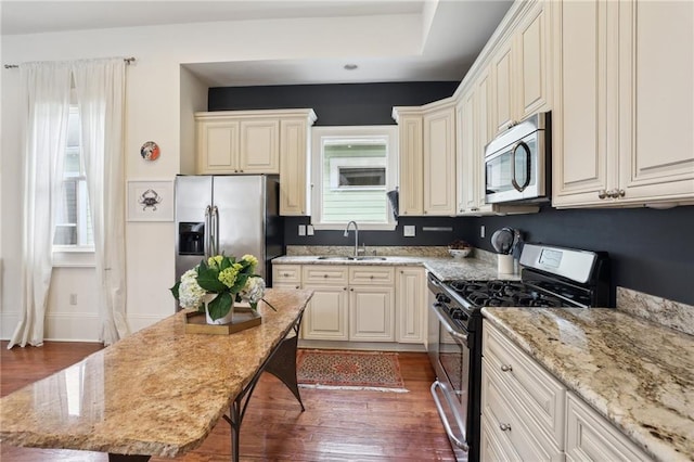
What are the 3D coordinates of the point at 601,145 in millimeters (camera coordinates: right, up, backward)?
(916, 306, -1244)

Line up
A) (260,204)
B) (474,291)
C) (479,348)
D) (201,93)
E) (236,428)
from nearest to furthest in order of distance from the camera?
(236,428), (479,348), (474,291), (260,204), (201,93)

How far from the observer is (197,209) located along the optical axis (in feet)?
11.0

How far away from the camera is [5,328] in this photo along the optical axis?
382cm

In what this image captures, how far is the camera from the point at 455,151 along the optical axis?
3340 millimetres

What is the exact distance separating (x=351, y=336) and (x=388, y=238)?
1190 millimetres

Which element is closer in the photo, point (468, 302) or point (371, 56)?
point (468, 302)

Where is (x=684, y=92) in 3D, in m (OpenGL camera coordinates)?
(0.89, 0.36, -0.91)

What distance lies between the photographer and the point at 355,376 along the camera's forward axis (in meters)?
2.86

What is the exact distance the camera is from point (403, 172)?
11.9ft

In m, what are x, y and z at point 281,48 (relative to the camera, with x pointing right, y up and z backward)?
(-0.65, 1.82, -3.44)

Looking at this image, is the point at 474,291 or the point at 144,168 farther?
the point at 144,168

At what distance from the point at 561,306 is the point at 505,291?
0.35 meters

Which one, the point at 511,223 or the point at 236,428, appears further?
the point at 511,223

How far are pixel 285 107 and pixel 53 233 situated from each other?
2.85 m

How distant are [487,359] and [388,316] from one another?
6.11 ft

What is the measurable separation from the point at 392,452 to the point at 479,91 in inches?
99.4

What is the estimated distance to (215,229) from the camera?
3295 mm

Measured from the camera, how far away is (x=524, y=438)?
1.16 meters

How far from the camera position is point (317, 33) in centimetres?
342

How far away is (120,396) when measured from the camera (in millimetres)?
917

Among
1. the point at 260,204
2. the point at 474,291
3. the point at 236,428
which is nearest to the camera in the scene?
the point at 236,428

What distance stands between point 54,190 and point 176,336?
340 centimetres
